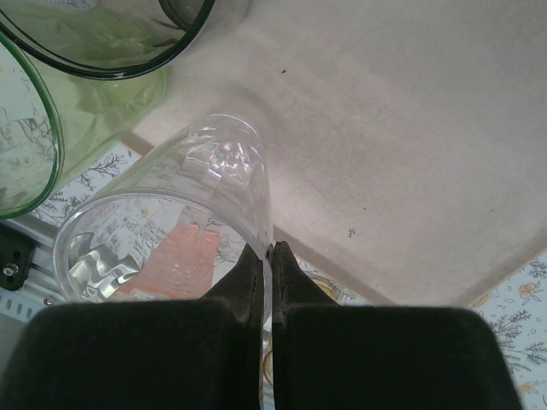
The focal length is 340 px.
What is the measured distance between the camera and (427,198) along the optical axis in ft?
0.874

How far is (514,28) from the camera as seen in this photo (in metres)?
0.210

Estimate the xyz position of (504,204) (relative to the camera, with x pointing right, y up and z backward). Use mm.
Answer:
(182, -1, -264)

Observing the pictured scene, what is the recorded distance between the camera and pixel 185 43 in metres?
0.101

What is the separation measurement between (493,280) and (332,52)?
9.19 inches

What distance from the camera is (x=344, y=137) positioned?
0.818 feet

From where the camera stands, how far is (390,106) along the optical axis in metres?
0.237

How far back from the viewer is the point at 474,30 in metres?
0.212

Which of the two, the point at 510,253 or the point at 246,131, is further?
the point at 510,253

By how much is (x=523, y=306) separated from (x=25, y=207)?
1.277 ft

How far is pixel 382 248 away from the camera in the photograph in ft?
0.953

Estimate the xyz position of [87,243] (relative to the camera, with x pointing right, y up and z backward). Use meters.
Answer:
(-0.083, -0.018, -0.148)

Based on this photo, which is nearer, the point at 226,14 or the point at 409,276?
the point at 226,14

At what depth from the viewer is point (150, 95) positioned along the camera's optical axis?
0.754ft

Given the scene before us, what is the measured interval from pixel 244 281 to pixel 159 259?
0.097 m

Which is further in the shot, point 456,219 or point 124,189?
point 456,219

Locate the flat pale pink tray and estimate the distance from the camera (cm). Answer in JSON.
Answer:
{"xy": [385, 128], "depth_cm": 24.4}

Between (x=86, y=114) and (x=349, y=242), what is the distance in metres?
0.221
